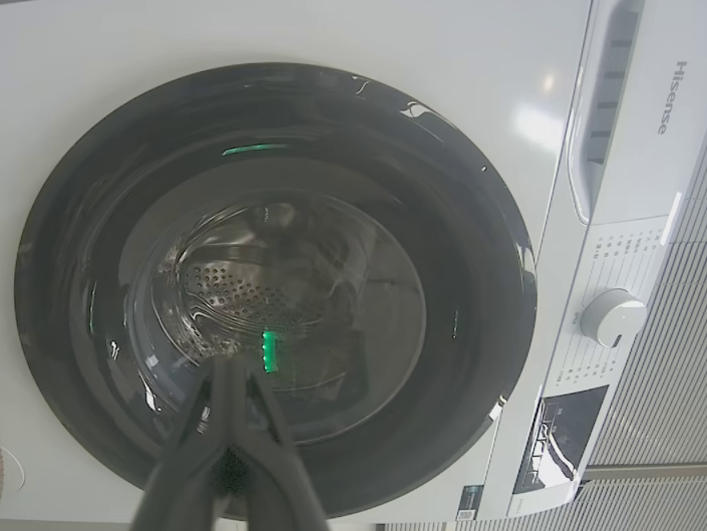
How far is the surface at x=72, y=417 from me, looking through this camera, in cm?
46.0
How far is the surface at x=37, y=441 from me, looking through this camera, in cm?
50.8
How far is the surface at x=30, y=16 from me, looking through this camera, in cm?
34.8
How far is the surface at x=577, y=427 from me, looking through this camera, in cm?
60.4
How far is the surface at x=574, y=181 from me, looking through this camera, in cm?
47.3
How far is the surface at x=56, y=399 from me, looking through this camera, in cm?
44.9
